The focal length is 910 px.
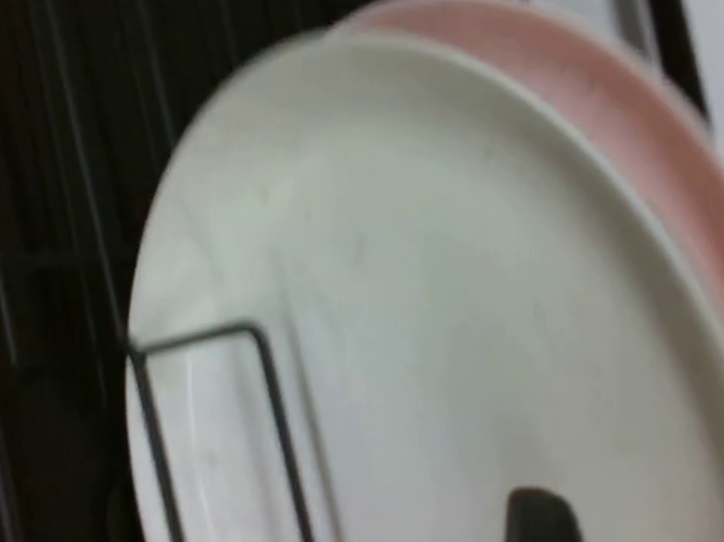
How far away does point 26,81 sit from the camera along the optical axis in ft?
0.924

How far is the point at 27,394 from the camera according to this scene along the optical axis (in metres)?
0.259

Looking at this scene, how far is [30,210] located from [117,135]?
0.039 metres

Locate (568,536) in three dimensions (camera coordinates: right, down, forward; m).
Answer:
(0.023, 0.030, 0.100)

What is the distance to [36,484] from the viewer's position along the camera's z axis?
25.4 centimetres

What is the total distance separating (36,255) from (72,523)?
0.078 metres

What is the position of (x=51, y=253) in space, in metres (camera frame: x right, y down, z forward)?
(-0.092, -0.005, 0.273)

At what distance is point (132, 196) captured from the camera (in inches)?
11.48

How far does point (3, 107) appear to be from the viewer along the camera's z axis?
0.904 ft

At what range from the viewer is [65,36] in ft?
0.959

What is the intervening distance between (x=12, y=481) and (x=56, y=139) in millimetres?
103

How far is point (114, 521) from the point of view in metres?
0.264

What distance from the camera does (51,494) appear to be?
0.256 metres

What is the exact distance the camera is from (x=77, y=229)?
0.914 feet

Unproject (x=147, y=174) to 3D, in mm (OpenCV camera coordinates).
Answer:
(-69, -31, 297)

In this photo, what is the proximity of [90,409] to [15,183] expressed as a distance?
2.77 inches
